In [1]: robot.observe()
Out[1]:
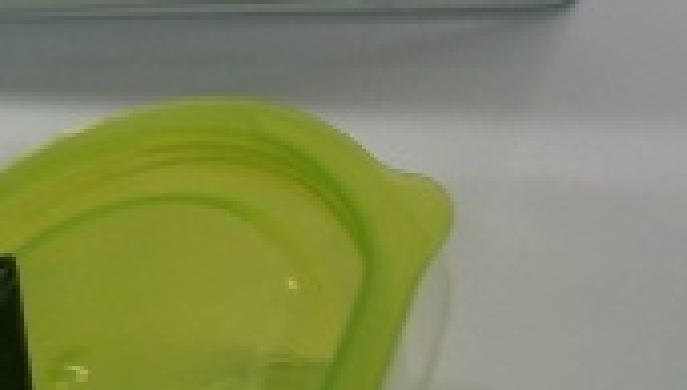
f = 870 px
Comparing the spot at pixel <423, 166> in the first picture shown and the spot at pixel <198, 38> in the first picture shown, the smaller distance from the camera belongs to the spot at pixel <423, 166> in the first picture shown.
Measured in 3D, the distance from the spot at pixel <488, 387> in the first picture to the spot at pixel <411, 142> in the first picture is 7.4 centimeters.
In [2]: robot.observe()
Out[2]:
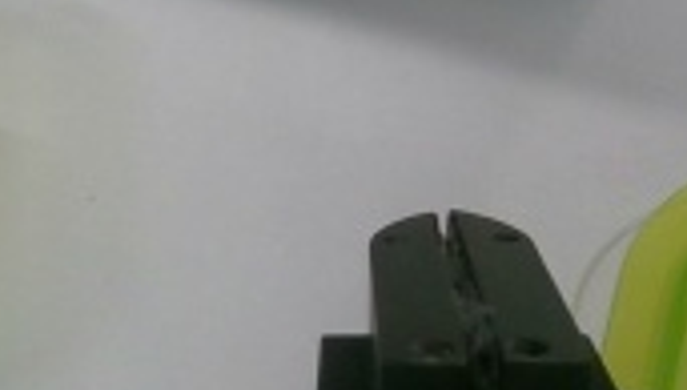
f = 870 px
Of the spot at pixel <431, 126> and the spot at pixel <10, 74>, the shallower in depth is the spot at pixel <431, 126>.
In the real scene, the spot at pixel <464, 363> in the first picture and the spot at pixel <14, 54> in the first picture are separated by 23.4 centimeters, point to point.
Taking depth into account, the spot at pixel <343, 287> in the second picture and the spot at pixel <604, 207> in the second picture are 5.6 centimeters apart.
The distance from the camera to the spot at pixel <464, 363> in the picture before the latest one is 17.3 centimeters.
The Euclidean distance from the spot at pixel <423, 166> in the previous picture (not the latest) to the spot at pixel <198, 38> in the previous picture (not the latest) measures 11.1 centimeters.
